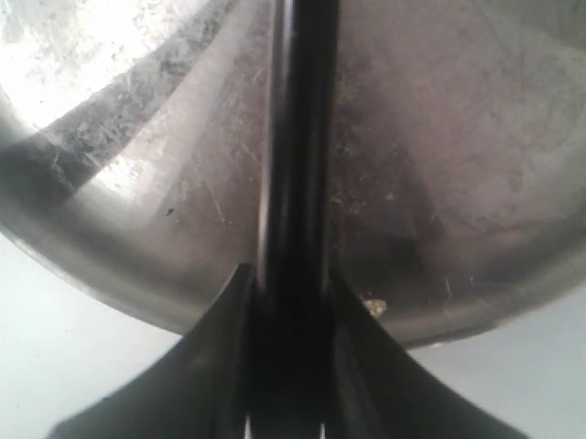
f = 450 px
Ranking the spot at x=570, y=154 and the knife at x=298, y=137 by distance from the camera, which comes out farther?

The spot at x=570, y=154

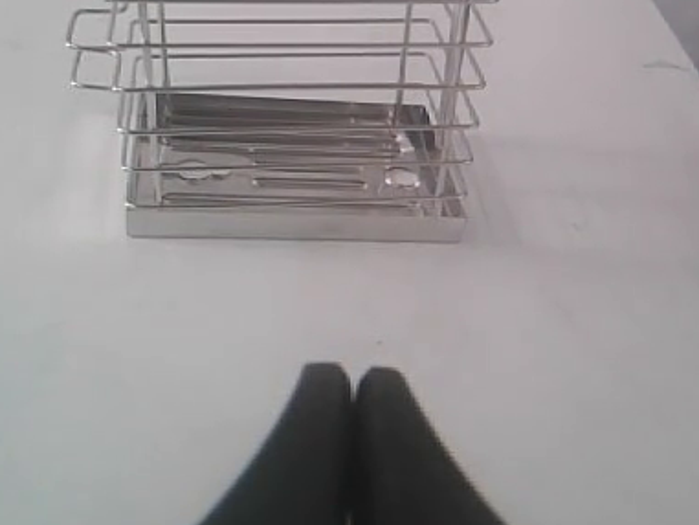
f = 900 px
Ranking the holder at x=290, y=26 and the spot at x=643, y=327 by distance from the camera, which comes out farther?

The holder at x=290, y=26

